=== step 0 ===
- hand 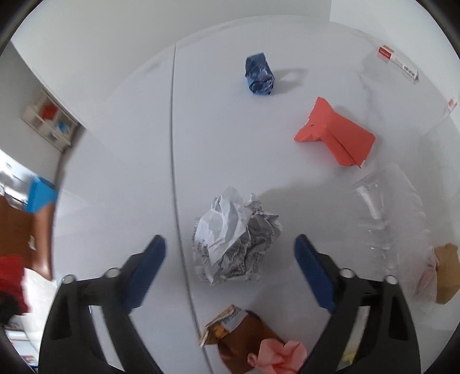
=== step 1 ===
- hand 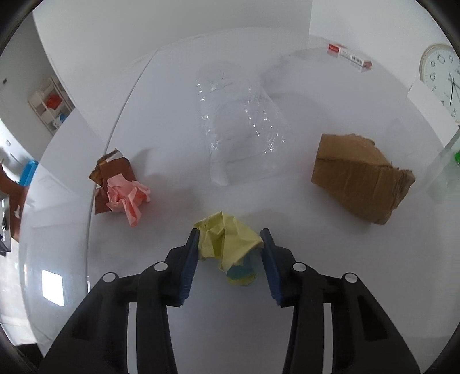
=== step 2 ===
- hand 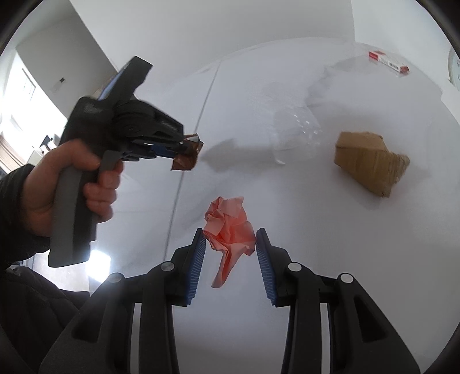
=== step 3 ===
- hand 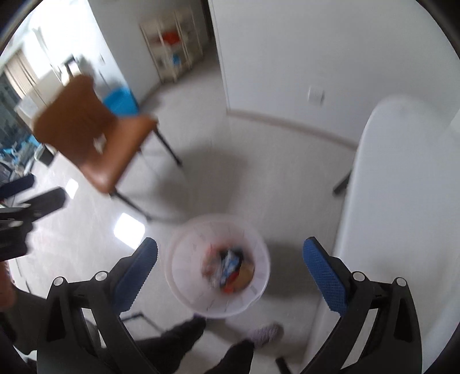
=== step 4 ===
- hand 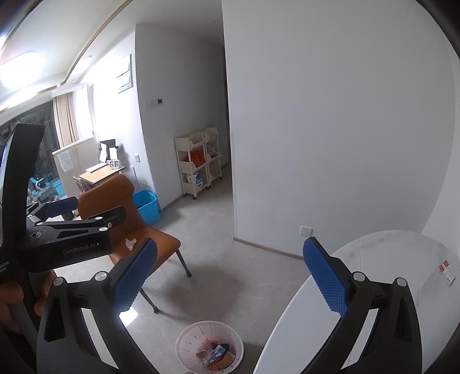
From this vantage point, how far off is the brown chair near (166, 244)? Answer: ~42.5 in
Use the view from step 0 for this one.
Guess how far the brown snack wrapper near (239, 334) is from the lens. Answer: ~3.7 in
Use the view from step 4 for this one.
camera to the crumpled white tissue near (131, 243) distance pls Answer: ~40.8 in
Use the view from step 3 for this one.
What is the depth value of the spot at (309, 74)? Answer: ~31.7 in
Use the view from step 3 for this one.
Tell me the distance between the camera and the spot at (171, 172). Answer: ~46.8 in
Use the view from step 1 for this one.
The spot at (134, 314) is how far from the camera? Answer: ~4.1 in
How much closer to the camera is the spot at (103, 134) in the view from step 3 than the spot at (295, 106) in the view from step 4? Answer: 5.6 in
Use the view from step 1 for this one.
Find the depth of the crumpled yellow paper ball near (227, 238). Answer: ~4.3 in
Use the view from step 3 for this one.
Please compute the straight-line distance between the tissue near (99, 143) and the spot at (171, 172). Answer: ~21.6 in
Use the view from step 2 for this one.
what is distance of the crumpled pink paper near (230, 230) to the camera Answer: ~4.4 in
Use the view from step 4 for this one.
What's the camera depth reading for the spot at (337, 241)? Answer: ~46.0 in
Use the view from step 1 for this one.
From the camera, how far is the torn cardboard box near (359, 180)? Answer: ~4.3 in
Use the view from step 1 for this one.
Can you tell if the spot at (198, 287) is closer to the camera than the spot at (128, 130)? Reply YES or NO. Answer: YES
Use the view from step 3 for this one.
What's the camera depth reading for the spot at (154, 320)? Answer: ~30.0 in
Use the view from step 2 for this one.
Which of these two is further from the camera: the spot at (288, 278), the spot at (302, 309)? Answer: the spot at (288, 278)
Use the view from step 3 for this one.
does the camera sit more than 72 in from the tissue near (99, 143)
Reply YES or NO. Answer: NO
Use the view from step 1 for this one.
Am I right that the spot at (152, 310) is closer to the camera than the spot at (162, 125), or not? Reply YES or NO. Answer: YES
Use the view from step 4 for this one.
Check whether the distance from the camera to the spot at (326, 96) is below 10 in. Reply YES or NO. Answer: NO
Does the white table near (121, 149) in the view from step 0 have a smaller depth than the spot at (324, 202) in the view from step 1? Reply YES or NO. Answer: NO
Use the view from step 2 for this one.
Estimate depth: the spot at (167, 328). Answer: ~1.7 in
